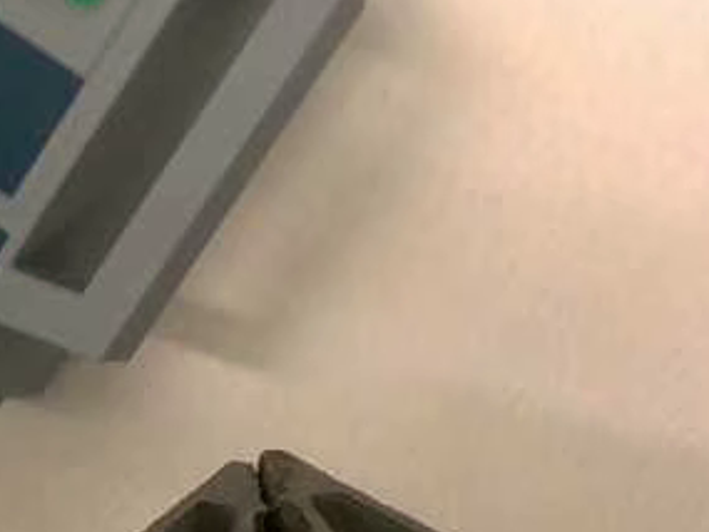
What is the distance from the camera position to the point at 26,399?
1.179ft

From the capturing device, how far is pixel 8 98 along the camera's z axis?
0.913 ft

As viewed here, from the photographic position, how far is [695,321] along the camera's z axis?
0.327 meters

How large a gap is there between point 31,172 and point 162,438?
0.114 m

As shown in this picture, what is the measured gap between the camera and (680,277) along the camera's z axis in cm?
32.9

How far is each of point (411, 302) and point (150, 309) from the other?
9.6cm

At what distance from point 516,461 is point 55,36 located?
185 mm

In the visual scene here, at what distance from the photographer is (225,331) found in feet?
1.149

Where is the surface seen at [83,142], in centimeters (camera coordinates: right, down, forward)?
(-7.2, -3.3, 27.4)

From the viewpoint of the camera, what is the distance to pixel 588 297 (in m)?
0.333

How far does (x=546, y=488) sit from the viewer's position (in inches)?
12.97

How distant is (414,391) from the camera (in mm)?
338

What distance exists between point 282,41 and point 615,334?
138mm

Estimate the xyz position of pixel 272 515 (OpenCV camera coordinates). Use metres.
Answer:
(-0.010, 0.029, 0.120)

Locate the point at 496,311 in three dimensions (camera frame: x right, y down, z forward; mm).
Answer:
(42, 15, 336)

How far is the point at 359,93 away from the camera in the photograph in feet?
1.147
